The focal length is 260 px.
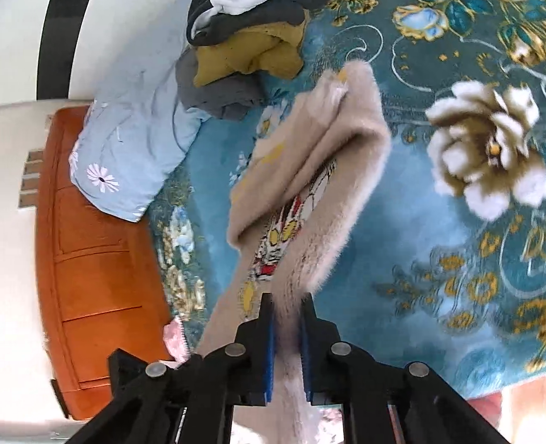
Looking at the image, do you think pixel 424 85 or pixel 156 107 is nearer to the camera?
pixel 424 85

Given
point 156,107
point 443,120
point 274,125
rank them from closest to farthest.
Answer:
point 443,120 < point 274,125 < point 156,107

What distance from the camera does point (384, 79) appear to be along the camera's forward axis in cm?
27.1

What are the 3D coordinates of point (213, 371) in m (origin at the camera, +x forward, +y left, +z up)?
(0.064, 0.018, -0.043)

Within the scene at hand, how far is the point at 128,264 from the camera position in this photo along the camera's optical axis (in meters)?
0.968

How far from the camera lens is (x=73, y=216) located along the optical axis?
902 mm

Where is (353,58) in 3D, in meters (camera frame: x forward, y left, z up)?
(0.303, -0.114, 0.240)

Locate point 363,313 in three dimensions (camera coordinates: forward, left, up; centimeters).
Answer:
(31.4, -12.3, -12.4)

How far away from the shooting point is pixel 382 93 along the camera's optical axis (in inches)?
10.93

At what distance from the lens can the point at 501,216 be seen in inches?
7.08

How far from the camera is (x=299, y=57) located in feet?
1.208

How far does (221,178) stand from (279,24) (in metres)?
0.367

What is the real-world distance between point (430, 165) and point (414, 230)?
0.254 feet

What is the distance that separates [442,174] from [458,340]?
191 mm

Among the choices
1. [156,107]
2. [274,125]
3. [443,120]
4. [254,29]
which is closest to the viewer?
[443,120]

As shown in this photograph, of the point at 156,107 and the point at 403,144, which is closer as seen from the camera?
the point at 403,144

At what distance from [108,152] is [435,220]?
98.9 cm

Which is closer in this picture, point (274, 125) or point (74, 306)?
point (274, 125)

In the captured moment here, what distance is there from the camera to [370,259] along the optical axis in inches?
12.09

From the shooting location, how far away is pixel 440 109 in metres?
0.223

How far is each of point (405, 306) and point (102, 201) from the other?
1.132 metres

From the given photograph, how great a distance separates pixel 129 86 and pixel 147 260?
2.409 feet

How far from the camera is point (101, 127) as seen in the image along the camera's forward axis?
2.502ft
